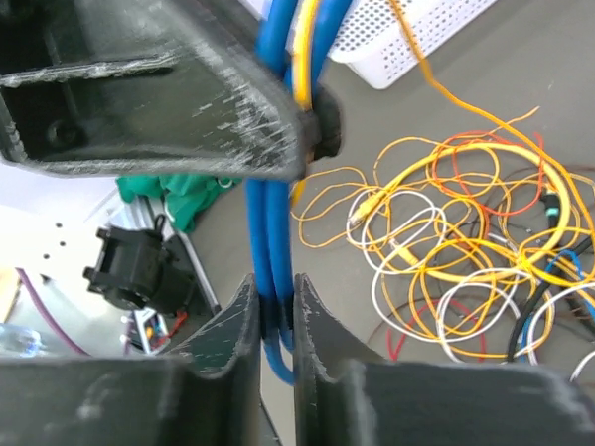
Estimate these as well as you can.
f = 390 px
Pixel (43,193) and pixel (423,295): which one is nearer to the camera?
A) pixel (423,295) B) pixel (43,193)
A) pixel (423,295)
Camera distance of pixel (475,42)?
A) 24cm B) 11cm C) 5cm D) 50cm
D) 50cm
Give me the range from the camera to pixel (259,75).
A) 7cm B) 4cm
A) 7cm
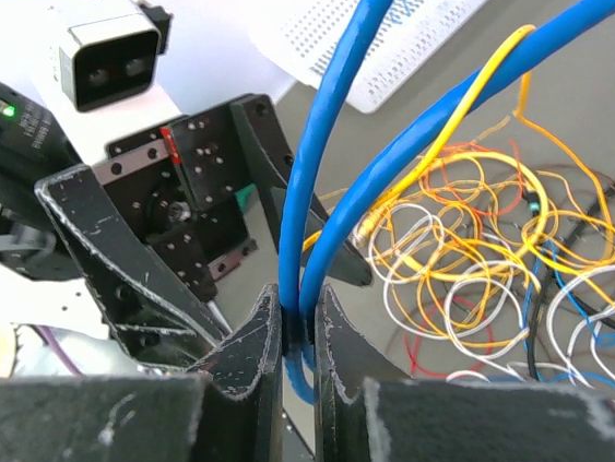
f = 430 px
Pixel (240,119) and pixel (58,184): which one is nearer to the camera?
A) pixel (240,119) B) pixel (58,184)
B) pixel (58,184)
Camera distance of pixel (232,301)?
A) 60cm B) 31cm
A) 60cm
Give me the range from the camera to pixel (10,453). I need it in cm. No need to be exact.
3cm
